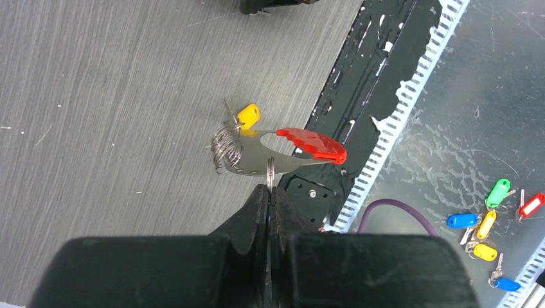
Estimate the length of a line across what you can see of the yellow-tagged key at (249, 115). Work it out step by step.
Physical span ≈ 3.3 cm
Endpoints: (238, 125), (258, 108)
Span in pixels = √((258 - 238)² + (125 - 108)²) = 26 px
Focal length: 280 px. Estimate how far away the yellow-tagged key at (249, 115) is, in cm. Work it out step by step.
Distance = focal length · physical span / span in pixels = 280 · 3.3 / 26 = 35.5 cm
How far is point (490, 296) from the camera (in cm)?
48.5
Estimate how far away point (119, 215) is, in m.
0.370
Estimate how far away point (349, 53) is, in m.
0.355
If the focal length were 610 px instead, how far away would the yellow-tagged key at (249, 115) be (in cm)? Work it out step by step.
Distance = focal length · physical span / span in pixels = 610 · 3.3 / 26 = 77.4 cm
